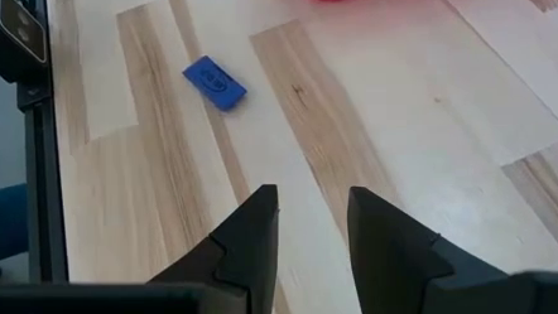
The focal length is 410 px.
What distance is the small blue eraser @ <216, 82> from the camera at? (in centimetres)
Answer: ~25.8 centimetres
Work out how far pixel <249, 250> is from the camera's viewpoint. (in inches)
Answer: ~2.8 inches
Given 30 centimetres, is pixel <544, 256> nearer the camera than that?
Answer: yes
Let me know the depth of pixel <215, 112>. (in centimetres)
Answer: ~25.6 centimetres
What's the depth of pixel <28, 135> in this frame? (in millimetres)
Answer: ~271 millimetres
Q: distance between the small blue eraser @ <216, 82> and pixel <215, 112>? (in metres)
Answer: ~0.020 metres
